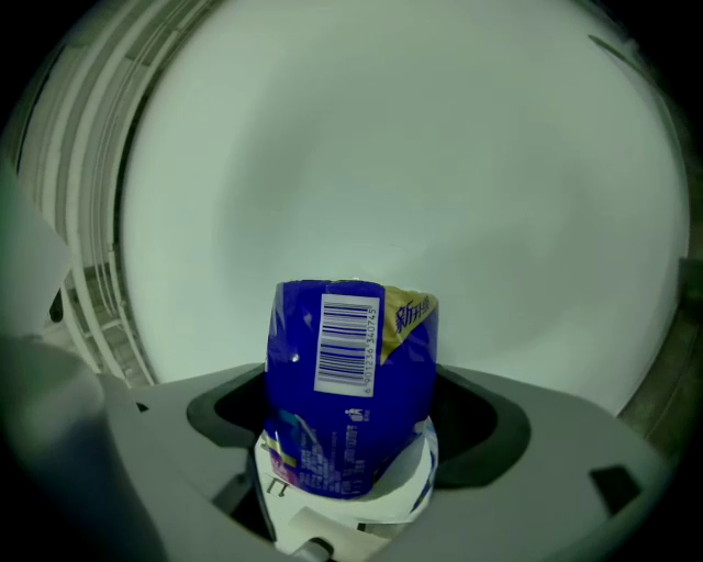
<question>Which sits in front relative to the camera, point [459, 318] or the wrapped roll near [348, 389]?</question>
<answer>That's the wrapped roll near [348, 389].</answer>
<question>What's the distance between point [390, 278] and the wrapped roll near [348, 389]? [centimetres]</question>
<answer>I'd say 11.4 centimeters.</answer>
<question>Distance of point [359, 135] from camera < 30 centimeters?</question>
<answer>Yes.</answer>
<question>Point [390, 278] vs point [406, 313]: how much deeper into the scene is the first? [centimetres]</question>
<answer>The gap is 9.1 centimeters.</answer>
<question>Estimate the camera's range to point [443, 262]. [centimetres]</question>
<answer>About 13.8 centimeters from the camera.</answer>
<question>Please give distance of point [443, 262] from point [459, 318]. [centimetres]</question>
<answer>Around 6.0 centimeters.</answer>
